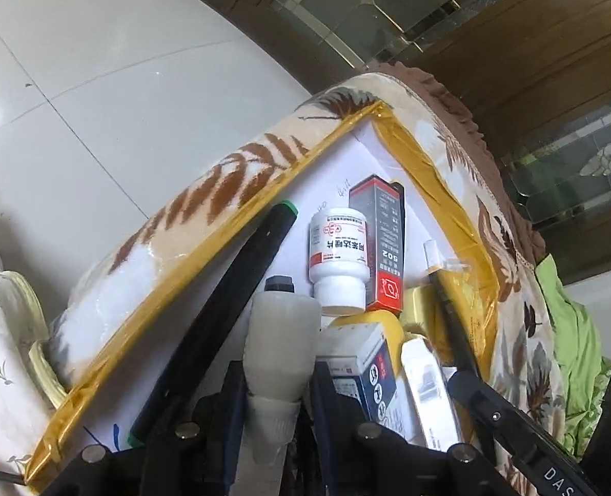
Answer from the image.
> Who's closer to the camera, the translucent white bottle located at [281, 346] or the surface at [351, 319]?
The translucent white bottle located at [281, 346] sits closer.
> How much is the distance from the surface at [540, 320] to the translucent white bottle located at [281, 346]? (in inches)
Straight line: 22.6 inches.
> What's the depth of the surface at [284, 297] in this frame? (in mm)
111 millimeters from the camera.
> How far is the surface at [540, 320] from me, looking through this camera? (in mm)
455 millimeters, roughly.
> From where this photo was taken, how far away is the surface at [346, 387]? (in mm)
Roughly 119 millimeters.
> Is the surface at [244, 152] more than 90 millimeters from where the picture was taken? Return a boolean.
True
